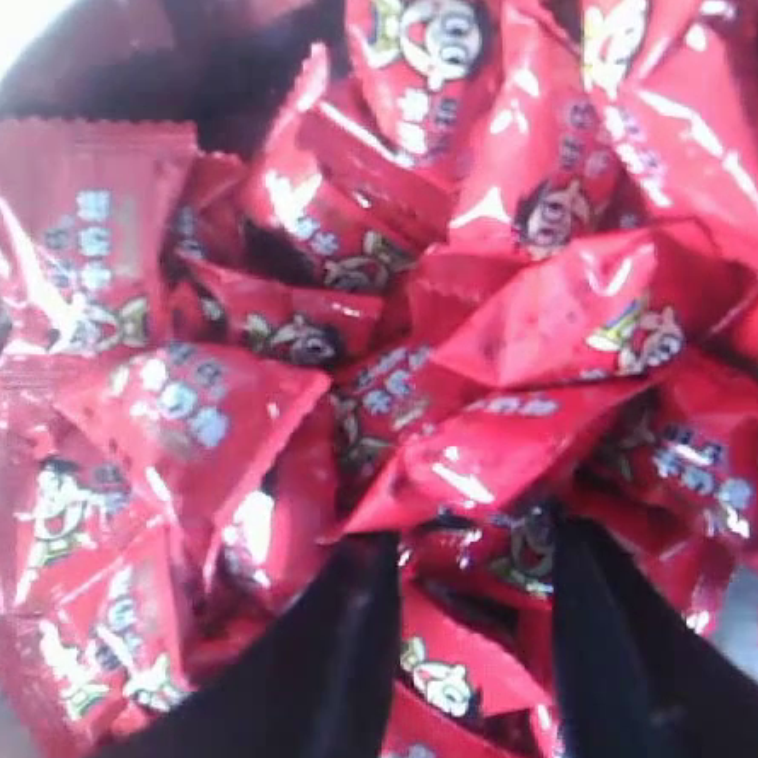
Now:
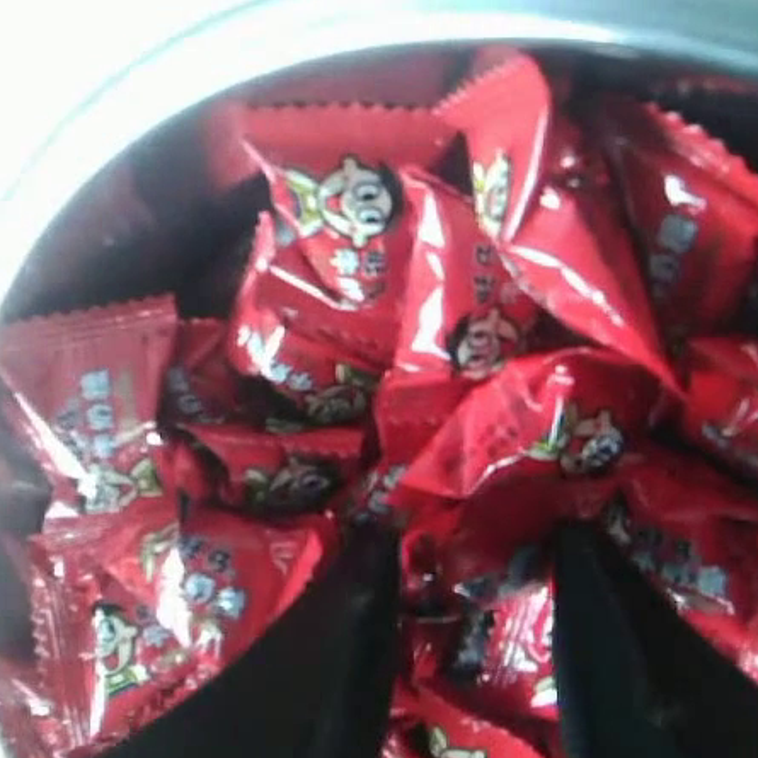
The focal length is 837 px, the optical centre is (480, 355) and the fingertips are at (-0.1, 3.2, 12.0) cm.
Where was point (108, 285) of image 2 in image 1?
[121, 99]
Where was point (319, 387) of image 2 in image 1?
[342, 254]
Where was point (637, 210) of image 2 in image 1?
out of view
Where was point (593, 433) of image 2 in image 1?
[656, 328]
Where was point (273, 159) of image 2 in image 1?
out of view
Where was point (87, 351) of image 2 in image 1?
[89, 166]
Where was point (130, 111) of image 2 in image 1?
out of view
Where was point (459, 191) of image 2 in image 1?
[568, 36]
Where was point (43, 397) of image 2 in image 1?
[30, 209]
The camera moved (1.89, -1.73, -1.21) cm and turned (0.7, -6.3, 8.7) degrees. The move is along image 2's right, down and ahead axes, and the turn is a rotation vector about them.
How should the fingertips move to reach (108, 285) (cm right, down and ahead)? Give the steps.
Same point in image 1: (121, 99)
Lens distortion: small
Without the rotation = (121, 99) rotated by (-0.7, 6.3, -8.7) degrees = (194, 168)
Disparity in y = 168 - 285 = -117 px
Pixels from centre = 168 - 355 = -187 px
Depth = (focal length * move down - pixels from centre * move ahead) / disparity = (837 * (-1.73) - (-187) * (-1.21)) / (-117) = (-1448.01 - 226.27) / (-117) = -1674.28 / (-117) = 14.3 cm
Right of the camera = (x - centre x) * depth / focal length = (108 - 480) * 14.3 / 837 = -6.4 cm
Down from the camera = (y - centre y) * depth / focal length = (285 - 355) * 14.3 / 837 = -1.2 cm
Offset = (right, down, depth) - fingertips = (-6.4, -1.2, 14.3) - (-0.1, 3.2, 12.0) = (-6.3, -4.4, 2.3) cm
Between the fingers? no
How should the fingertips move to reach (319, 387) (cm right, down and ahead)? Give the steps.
Same point in image 1: (342, 254)
Lens distortion: small
Without the rotation = (342, 254) rotated by (-0.7, 6.3, -8.7) degrees = (422, 280)
Disparity in y = 280 - 387 = -107 px
Pixels from centre = 280 - 355 = -75 px
Depth = (focal length * move down - pixels from centre * move ahead) / disparity = (837 * (-1.73) - (-75) * (-1.21)) / (-107) = (-1448.01 - 90.75) / (-107) = -1538.76 / (-107) = 14.4 cm
Right of the camera = (x - centre x) * depth / focal length = (319 - 480) * 14.4 / 837 = -2.8 cm
Down from the camera = (y - centre y) * depth / focal length = (387 - 355) * 14.4 / 837 = 0.6 cm
Offset = (right, down, depth) - fingertips = (-2.8, 0.6, 14.4) - (-0.1, 3.2, 12.0) = (-2.7, -2.6, 2.4) cm
Between the fingers? no
